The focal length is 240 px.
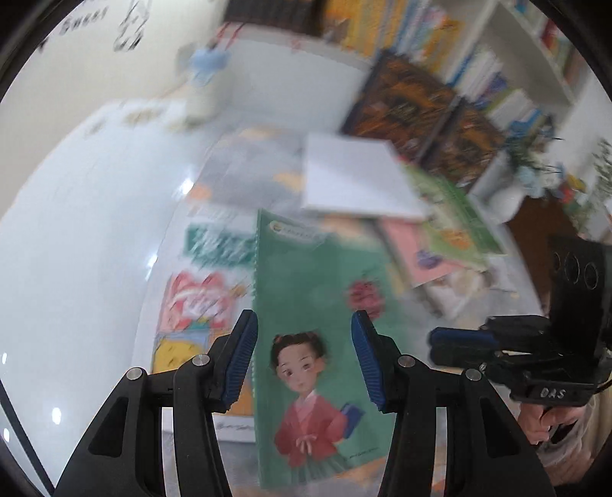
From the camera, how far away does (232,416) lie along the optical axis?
5.50 inches

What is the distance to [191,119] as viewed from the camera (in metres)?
0.350

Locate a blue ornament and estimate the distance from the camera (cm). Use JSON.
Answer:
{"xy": [203, 84], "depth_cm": 27.7}

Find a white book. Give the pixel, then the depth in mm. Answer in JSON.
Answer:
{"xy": [356, 176], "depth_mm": 332}

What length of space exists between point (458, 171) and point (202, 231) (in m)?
0.625

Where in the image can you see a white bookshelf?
[497,47]

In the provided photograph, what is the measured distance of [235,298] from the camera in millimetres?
191

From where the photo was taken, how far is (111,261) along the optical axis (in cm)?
17.7

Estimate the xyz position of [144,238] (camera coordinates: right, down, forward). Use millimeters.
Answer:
(-166, -17, 203)

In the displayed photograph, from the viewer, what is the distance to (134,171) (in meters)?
0.248

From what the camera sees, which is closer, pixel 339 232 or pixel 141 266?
pixel 141 266

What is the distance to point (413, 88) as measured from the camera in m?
0.356

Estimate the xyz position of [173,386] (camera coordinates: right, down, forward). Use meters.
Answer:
(-0.050, 0.050, 0.069)

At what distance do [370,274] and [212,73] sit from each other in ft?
1.285

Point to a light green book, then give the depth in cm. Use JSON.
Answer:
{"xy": [455, 222], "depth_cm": 35.5}

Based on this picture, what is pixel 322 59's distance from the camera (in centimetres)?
34.1

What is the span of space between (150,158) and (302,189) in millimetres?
233

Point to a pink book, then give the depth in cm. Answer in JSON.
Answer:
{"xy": [413, 249], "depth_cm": 27.8}

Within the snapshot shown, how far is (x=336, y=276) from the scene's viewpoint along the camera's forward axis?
244 mm

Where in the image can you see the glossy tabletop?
[77,229]

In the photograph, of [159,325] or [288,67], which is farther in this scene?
[288,67]

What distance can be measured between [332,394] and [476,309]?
0.282 metres

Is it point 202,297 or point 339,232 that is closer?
point 202,297
